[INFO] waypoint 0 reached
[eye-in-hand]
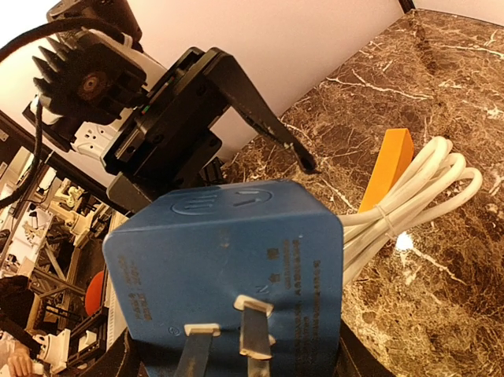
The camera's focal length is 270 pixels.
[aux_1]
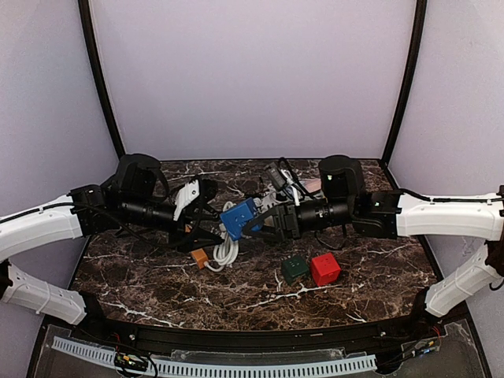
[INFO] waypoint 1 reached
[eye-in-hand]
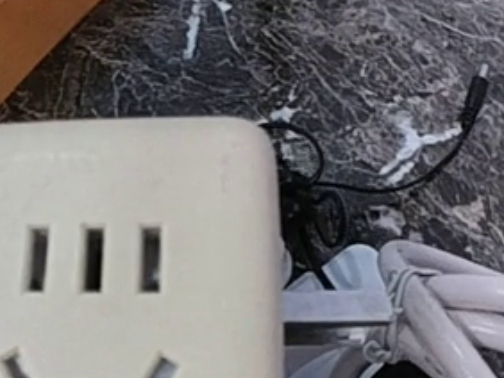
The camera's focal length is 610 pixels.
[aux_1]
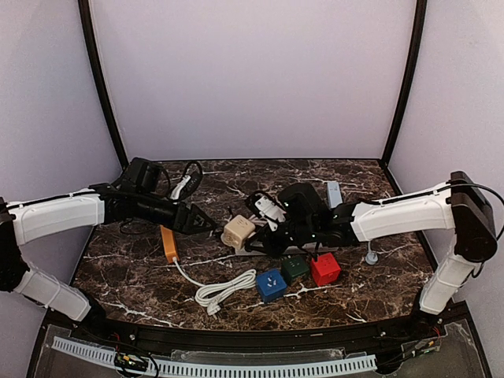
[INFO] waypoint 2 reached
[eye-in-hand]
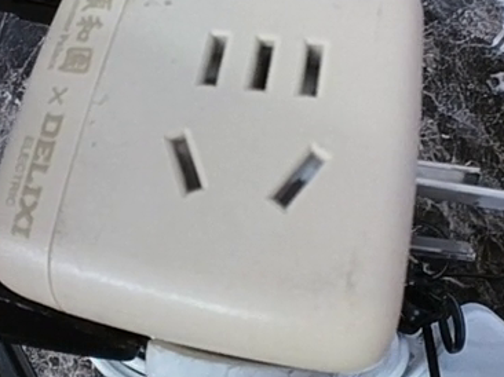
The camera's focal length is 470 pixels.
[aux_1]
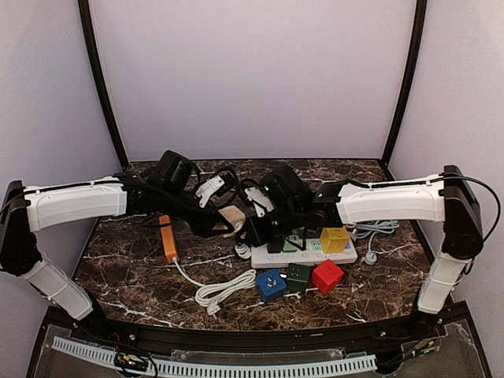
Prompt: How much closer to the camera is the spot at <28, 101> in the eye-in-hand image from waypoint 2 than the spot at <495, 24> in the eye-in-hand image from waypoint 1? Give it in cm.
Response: 24.0 cm.

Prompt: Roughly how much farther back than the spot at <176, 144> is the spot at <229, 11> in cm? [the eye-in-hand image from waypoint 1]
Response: 23.7 cm.

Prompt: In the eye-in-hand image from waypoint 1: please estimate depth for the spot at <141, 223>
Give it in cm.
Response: 6.8 cm.

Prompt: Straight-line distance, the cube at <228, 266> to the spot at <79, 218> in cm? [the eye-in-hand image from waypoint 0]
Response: 137.9 cm.

